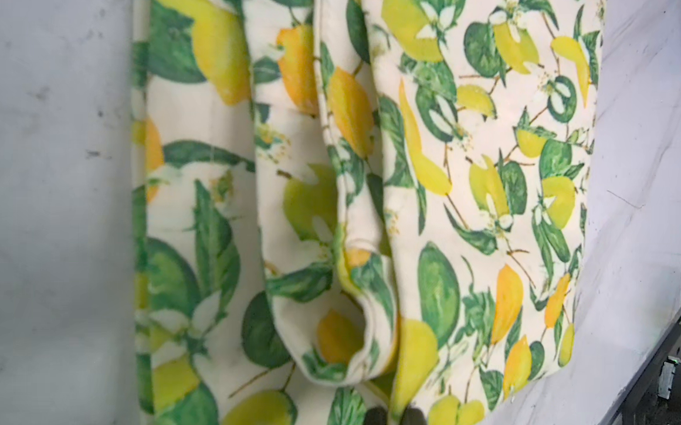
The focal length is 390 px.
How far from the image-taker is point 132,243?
0.096 metres

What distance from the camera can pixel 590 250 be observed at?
0.839 feet

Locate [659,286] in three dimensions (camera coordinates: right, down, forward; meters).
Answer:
(0.326, 0.071, 0.369)

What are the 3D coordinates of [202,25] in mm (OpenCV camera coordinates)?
(-29, -38, 90)

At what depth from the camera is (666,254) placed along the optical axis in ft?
1.238

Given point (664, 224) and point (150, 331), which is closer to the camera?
point (150, 331)

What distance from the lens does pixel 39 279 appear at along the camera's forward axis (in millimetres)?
88

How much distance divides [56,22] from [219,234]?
50mm

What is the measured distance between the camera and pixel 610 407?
304 millimetres

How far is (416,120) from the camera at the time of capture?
11.6 cm

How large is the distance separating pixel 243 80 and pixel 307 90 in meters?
0.015

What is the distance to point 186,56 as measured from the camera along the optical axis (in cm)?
8.9

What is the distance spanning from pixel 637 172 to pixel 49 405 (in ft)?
1.260

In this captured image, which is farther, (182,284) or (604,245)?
(604,245)

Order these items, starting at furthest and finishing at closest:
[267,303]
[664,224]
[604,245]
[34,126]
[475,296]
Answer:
[664,224] > [604,245] > [475,296] > [267,303] > [34,126]

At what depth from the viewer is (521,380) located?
0.166 m

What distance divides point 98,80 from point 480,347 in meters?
0.132

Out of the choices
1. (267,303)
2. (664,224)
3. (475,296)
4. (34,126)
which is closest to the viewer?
(34,126)

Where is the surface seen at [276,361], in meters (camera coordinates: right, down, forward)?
(-0.016, 0.037, 0.108)

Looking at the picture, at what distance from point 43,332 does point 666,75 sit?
0.467 metres

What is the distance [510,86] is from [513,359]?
0.104 metres

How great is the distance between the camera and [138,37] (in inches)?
3.52

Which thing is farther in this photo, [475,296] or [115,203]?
[475,296]
